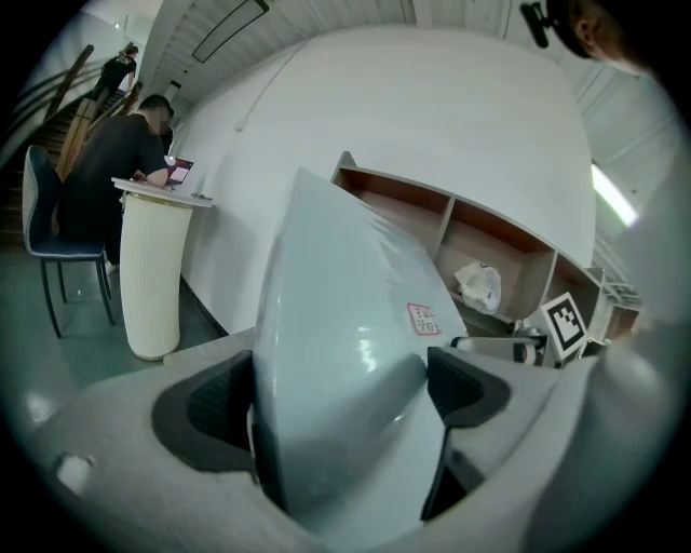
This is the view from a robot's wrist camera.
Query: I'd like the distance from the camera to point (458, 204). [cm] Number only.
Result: 33.4
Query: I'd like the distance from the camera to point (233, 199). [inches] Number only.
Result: 29.7
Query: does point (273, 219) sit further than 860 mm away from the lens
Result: No
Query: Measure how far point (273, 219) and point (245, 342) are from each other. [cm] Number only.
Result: 50.3
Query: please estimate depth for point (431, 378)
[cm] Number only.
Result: 8.8
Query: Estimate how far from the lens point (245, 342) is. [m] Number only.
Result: 0.396
